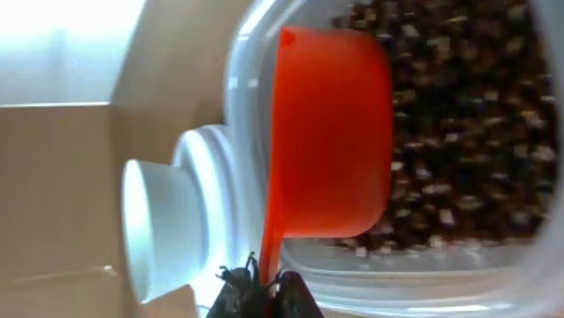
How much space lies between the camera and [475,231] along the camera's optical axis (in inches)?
5.58

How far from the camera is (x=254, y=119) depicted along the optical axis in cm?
21.3

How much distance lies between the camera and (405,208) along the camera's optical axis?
0.167m

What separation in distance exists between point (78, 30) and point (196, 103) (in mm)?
421

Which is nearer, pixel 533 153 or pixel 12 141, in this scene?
pixel 533 153

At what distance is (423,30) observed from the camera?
0.147m

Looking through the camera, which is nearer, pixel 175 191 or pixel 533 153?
pixel 533 153

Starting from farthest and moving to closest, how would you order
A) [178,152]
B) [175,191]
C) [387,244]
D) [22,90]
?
[22,90] → [178,152] → [175,191] → [387,244]

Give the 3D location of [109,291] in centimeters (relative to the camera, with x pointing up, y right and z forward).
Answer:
(-31.1, -40.7, 111.2)

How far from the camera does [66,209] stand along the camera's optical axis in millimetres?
1103

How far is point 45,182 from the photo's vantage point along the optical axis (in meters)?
1.095

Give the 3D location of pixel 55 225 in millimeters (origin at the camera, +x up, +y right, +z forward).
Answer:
(-155, -531, 1088)

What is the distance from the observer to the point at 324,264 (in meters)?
0.182

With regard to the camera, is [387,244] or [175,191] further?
[175,191]

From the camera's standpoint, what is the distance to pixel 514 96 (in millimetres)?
128

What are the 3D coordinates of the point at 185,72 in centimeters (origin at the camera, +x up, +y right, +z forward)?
(10.4, -11.6, 55.1)

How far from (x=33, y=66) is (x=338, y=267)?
93.1 cm

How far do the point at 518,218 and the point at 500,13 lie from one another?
0.056 m

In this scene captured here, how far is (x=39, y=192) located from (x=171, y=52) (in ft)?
2.232

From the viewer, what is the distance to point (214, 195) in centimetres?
35.6

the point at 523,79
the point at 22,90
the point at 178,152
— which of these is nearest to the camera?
the point at 523,79

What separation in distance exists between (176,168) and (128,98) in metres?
0.582
